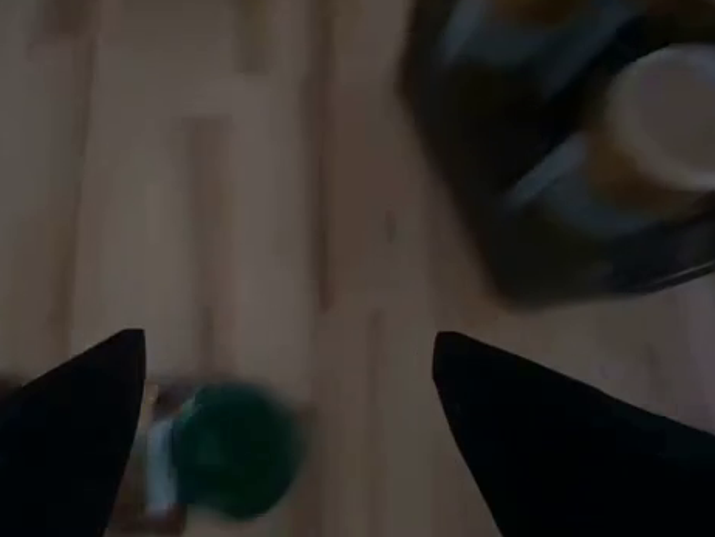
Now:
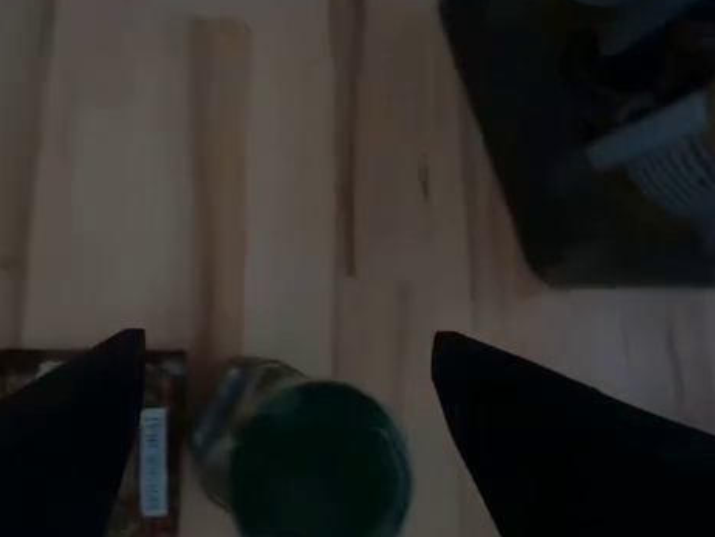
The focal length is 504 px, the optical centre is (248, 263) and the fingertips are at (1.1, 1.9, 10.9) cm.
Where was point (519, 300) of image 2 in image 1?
[483, 320]
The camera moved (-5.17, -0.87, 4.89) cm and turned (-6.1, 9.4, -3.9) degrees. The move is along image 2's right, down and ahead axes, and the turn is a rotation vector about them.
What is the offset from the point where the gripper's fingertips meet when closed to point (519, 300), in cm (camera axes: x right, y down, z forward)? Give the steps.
In image 1: (483, 320)
Lens distortion: small
With the camera's turn undone = (483, 320) rotated by (6.1, -9.4, 3.9) degrees = (385, 276)
Disparity in x = 385 − 519 = -134 px
Pixels from centre = 385 − 248 = 137 px
Depth = (focal length × move right − pixels from centre × move ahead) ÷ disparity = (504 × (-5.17) − 137 × 4.89) ÷ (-134) = (-2605.68 − 669.93) ÷ (-134) = -3275.61 ÷ (-134) = 24.4 cm
Right of the camera = (x − centre x) × depth ÷ focal length = (519 − 248) × 24.4 ÷ 504 = 13.1 cm
Down from the camera = (y − centre y) × depth ÷ focal length = (300 − 263) × 24.4 ÷ 504 = 1.8 cm
From the fingertips = (right, down, depth) − fingertips = (13.1, 1.8, 24.4) − (1.1, 1.9, 10.9) = (12.0, -0.1, 13.5) cm
If I closed now, would that point be between the fingertips? no
